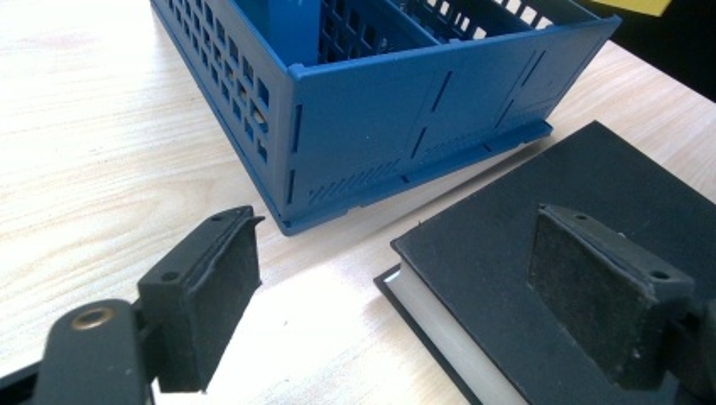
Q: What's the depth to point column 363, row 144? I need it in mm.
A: Estimated at 182mm.
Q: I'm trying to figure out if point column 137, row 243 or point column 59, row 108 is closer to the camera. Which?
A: Closer: point column 137, row 243
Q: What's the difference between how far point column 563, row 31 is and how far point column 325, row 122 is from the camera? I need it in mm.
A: Approximately 59mm.
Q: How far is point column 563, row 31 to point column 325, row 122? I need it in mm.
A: About 161mm apart.
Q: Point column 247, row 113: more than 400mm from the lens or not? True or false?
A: False
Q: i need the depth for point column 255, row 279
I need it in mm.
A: About 97mm from the camera.
